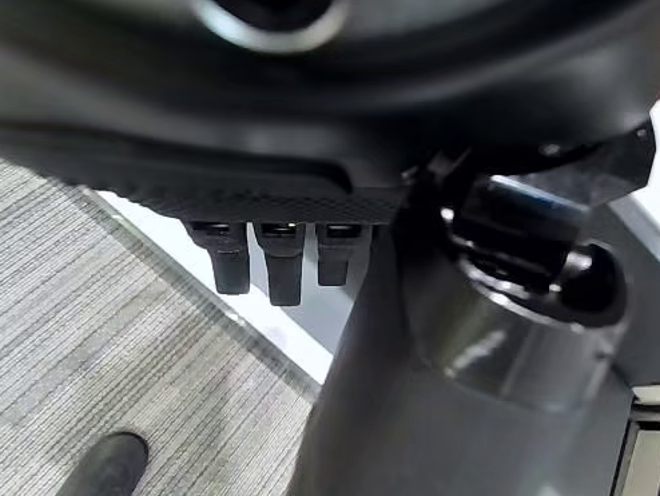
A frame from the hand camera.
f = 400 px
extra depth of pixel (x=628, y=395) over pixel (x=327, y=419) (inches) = 22.1
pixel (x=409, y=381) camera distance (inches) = 2.8
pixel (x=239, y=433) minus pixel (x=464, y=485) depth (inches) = 19.9
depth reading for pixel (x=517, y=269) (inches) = 2.6
